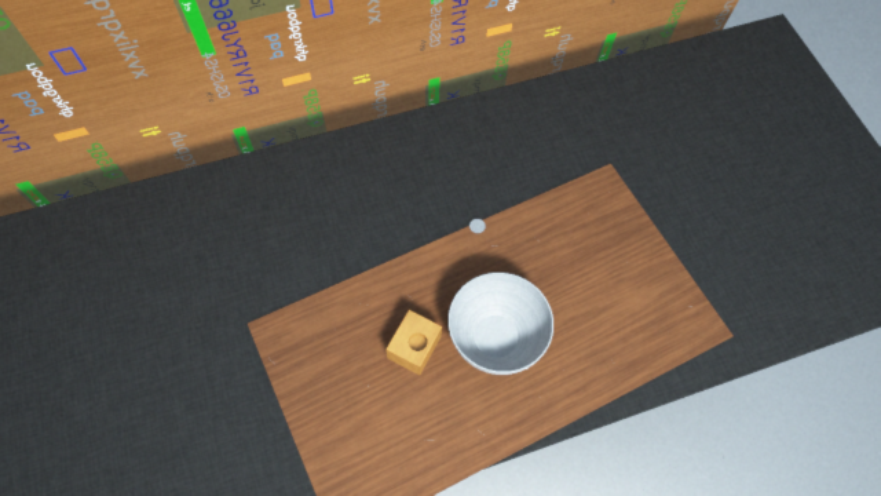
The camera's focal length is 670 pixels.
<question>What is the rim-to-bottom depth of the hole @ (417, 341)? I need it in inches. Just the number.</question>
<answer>0.5</answer>
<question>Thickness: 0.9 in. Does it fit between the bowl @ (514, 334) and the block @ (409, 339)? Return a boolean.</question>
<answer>False</answer>
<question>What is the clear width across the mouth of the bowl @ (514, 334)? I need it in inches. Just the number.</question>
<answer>5.4</answer>
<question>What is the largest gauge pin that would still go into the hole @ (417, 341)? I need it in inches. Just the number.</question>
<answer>1.0</answer>
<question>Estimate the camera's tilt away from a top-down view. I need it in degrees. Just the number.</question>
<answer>26</answer>
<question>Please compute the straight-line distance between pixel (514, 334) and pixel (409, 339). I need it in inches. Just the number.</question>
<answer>6.0</answer>
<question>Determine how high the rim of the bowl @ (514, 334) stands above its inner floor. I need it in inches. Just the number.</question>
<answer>2.5</answer>
